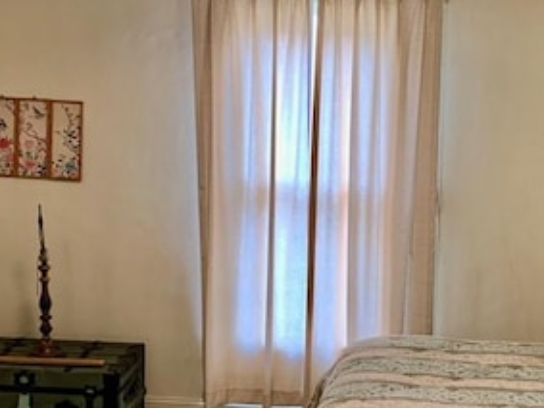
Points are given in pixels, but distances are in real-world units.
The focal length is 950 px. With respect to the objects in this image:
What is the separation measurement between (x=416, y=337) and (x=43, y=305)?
1.69 meters

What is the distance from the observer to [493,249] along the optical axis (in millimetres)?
4367

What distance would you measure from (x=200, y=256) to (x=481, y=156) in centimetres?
140

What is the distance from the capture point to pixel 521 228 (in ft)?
14.3

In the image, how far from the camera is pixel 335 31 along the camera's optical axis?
4267 millimetres

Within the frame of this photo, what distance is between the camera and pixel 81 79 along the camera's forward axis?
4.58m

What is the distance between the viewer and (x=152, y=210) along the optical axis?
4.59 m

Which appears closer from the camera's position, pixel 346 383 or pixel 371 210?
pixel 346 383

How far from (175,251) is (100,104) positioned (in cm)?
77

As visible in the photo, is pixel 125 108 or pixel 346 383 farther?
pixel 125 108

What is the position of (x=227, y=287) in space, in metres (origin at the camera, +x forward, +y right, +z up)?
(4.46, -0.20, -0.39)

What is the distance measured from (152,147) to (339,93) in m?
0.93

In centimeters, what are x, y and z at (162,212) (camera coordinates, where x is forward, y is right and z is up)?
(458, -51, -4)

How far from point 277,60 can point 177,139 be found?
62cm

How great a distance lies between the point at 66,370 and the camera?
13.7 feet

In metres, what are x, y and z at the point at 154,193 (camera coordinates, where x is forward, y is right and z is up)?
(4.58, -0.55, 0.05)

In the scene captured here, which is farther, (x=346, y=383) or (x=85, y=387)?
(x=85, y=387)

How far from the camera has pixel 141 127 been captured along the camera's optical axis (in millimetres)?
4559

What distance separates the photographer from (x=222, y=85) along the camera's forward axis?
14.3ft

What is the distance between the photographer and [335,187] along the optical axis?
437 cm

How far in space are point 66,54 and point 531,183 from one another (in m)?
2.25
